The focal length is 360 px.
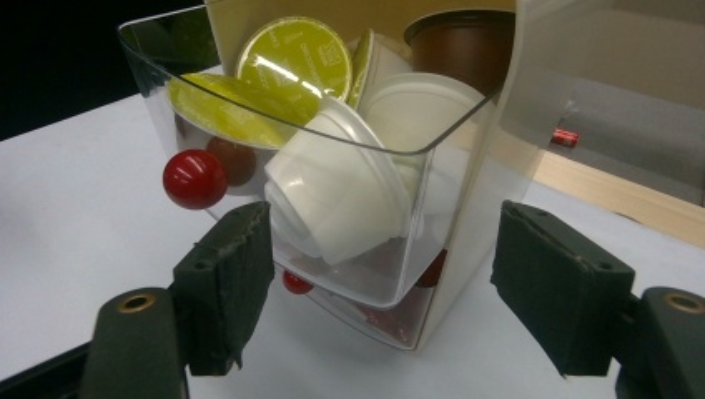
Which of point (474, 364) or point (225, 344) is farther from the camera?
point (474, 364)

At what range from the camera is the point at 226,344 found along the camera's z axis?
6.9 centimetres

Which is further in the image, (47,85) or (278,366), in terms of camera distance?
(47,85)

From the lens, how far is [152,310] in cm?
6.1

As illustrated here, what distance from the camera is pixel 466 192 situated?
10.8 centimetres

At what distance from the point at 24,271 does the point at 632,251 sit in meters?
0.432

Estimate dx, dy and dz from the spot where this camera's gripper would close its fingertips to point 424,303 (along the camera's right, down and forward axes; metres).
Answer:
(0.022, 0.038, 0.042)

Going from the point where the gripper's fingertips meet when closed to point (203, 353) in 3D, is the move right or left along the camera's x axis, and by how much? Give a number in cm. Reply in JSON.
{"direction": "left", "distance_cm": 3.7}

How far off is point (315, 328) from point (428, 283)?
99mm

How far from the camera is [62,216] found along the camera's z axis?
27.9 cm

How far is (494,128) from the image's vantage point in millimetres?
102

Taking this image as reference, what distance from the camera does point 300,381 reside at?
0.194 meters

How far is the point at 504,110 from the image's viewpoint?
98 millimetres

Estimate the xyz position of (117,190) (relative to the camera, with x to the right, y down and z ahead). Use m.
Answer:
(-0.198, -0.008, 0.304)

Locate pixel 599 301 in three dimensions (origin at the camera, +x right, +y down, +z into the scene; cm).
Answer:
(4.7, 1.9, 6.8)

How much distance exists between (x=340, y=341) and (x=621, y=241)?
0.752 feet

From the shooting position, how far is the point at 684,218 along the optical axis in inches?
13.00

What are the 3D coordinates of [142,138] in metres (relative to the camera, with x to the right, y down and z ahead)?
(-0.210, -0.061, 0.360)

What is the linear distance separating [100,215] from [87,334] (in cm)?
10.7

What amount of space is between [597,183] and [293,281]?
13.41 inches

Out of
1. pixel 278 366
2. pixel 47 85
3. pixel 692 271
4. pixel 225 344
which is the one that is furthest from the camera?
pixel 47 85

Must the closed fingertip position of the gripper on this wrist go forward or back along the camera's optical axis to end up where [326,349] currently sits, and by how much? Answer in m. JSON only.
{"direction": "forward", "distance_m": 0.095}

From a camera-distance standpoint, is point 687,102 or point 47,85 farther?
point 687,102

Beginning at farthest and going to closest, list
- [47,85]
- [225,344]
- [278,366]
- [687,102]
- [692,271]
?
[687,102]
[47,85]
[692,271]
[278,366]
[225,344]

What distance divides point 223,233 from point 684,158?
7.014 feet

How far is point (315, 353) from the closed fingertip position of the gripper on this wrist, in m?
0.127

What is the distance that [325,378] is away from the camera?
0.195m
